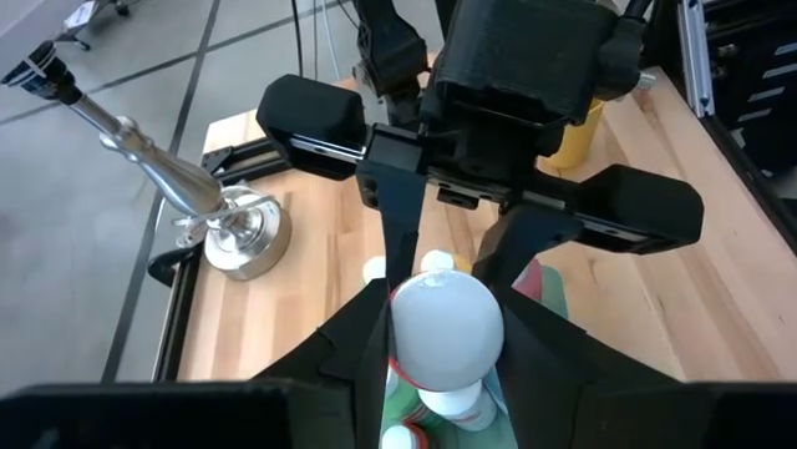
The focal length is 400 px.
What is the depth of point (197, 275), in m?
0.610
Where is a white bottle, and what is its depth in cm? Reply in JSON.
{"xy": [463, 405], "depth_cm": 28.9}
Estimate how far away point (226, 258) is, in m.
0.564
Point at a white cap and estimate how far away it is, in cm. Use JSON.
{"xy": [443, 306], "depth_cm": 8.8}
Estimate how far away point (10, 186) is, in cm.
258.5
